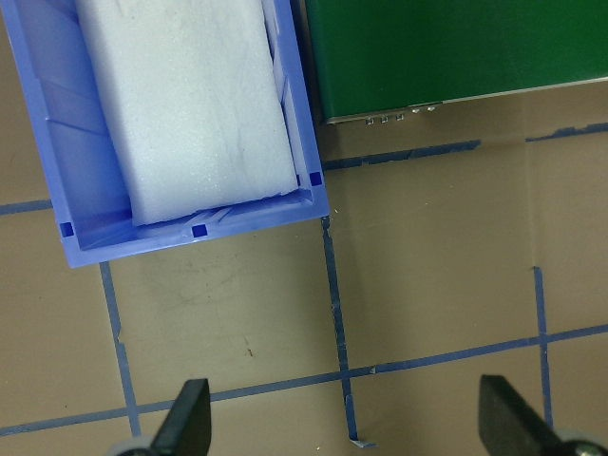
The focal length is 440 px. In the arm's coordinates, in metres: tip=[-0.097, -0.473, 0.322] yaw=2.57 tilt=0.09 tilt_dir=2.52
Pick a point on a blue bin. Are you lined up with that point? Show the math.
Blue bin: pixel (87, 189)
Spot straight below the gripper: (293, 250)
Gap right in the image ≈ -0.172 m
Gap up in the image ≈ 0.070 m
Image right, in the arm's axes = (cos(yaw), sin(yaw)) = (cos(2.57), sin(2.57)) = (-0.841, 0.541)
Image up, in the arm's axes = (-sin(yaw), cos(yaw)) = (-0.541, -0.841)
Move = gap right × image right + gap up × image up = -0.172 × (-0.841, 0.541) + 0.070 × (-0.541, -0.841) = (0.107, -0.152) m
New position = tip + move = (-0.097, -0.473) + (0.107, -0.152) = (0.010, -0.625) m
Length of the move = √(0.107² + (-0.152)²) = 0.186 m
Lined up (within 0.02 m)? 0.186 ≥ 0.02, so no
